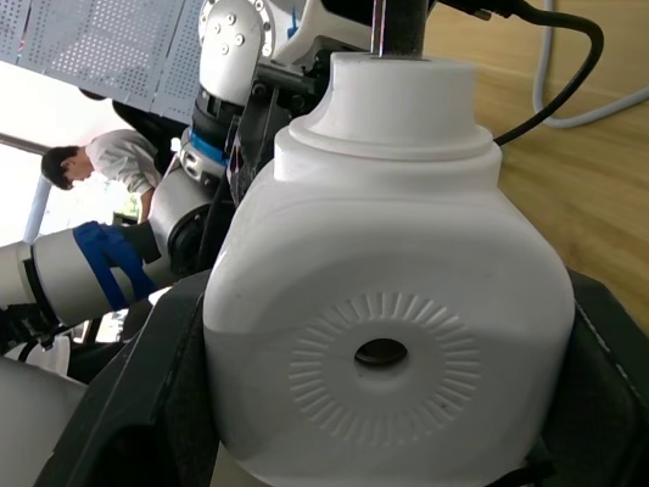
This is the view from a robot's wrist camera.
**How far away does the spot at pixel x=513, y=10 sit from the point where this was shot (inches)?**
About 8.1in

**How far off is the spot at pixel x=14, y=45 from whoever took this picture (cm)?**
About 97.8cm

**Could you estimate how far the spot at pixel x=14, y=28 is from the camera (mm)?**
About 966mm

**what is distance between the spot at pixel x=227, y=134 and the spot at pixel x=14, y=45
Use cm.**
About 94.6cm

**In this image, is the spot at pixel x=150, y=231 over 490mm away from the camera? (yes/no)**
No

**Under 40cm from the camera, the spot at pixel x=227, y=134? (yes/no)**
Yes

